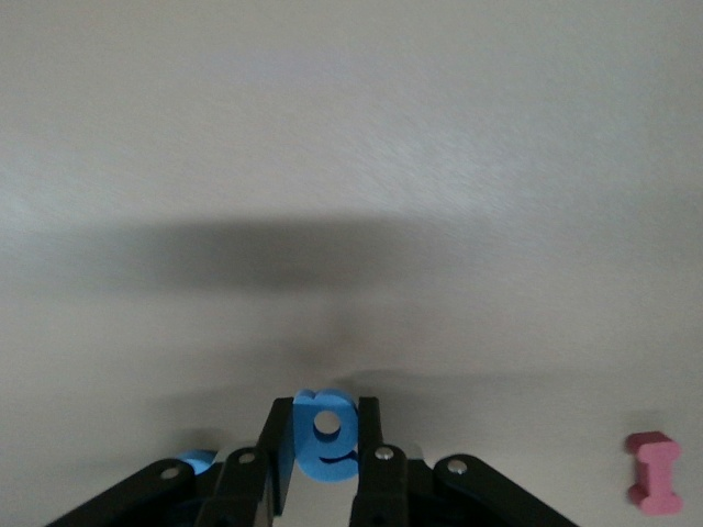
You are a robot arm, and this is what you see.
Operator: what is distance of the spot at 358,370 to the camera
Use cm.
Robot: From where the picture was taken, the spot at 358,370 is about 17.5 centimeters away.
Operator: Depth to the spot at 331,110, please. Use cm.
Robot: Seen from the camera, the spot at 331,110 lies at a depth of 16.3 centimeters.
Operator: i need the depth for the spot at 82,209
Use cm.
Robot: The distance between the camera and the spot at 82,209 comes out to 16.8 centimeters.
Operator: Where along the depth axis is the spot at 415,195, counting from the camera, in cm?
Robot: Relative to the camera, the spot at 415,195 sits at a depth of 16.6 centimeters.
